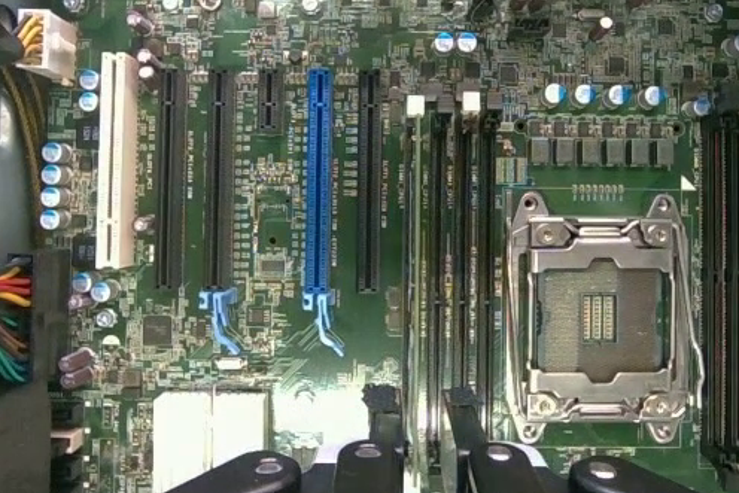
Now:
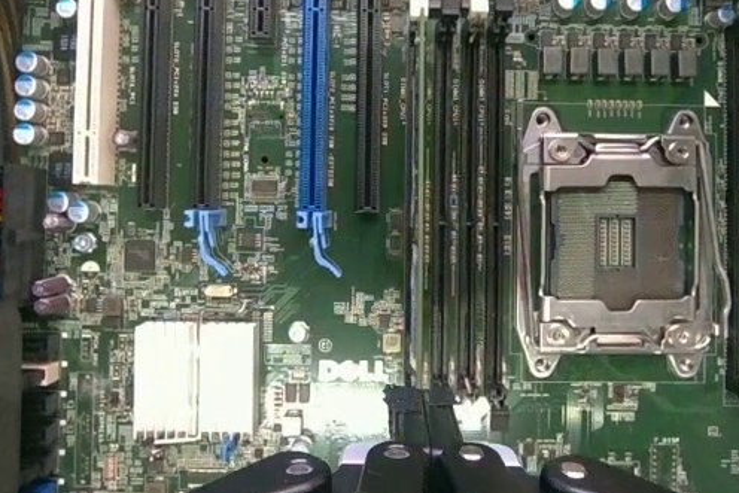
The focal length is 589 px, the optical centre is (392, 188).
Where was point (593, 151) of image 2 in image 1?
[577, 234]
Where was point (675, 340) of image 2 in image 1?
[653, 409]
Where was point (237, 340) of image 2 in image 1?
[248, 409]
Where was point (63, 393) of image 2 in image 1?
[86, 458]
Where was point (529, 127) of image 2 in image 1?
[518, 210]
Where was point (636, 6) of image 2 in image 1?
[618, 100]
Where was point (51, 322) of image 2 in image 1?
[75, 392]
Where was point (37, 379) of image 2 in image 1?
[64, 447]
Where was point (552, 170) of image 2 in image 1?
[539, 253]
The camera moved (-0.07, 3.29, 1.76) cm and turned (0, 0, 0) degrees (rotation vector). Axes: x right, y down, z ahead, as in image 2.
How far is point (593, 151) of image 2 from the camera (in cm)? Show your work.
Same point in image 1: (577, 234)
Lens distortion: small
Corrected for the turn = (577, 234) rotated by (0, 0, 0) degrees = (577, 234)
Parallax in y = 234 - 151 = 83 px
Pixels from centre = 234 - 188 = 46 px
Depth = (focal length · move down - pixels from centre · move ahead) / parallax = (589 · 3.29 - 46 · 1.76) / 83 = (1937.81 - 80.96) / 83 = 1856.85 / 83 = 22.4 cm
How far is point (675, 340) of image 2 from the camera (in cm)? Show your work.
Same point in image 1: (653, 409)
Lens distortion: small
Corrected for the turn = (653, 409) rotated by (0, 0, 0) degrees = (653, 409)
Parallax in y = 409 - 340 = 69 px
Pixels from centre = 409 - 188 = 221 px
Depth = (focal length · move down - pixels from centre · move ahead) / parallax = (589 · 3.29 - 221 · 1.76) / 69 = (1937.81 - 388.96) / 69 = 1548.85 / 69 = 22.4 cm
